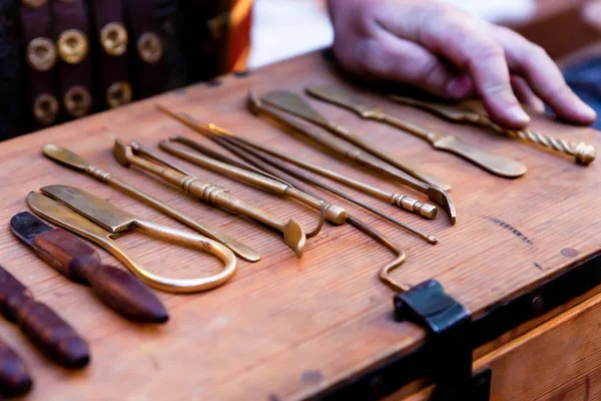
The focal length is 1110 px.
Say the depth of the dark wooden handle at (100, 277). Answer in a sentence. Relative to the camera, the dark wooden handle at (100, 277) sits at a depth of 18.5 in.
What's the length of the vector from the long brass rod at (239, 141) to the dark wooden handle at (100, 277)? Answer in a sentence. Going straight from the long brass rod at (239, 141) to the dark wooden handle at (100, 277) covers 6.2 in.
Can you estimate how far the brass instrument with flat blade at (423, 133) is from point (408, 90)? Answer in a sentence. From point (408, 90) to the brass instrument with flat blade at (423, 133) it is 2.7 in.
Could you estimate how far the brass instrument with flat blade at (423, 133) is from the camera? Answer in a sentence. The picture puts the brass instrument with flat blade at (423, 133) at a depth of 24.2 in.
